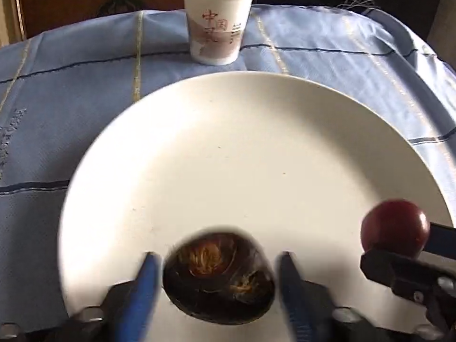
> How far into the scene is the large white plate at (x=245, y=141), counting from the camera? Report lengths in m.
Its depth is about 0.222 m.
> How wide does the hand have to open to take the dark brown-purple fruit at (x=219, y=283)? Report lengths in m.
It's about 0.044 m across.
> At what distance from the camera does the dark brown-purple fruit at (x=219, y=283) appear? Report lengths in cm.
10.3 cm, roughly.
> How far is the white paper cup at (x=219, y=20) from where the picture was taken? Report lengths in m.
It's about 0.244 m away.
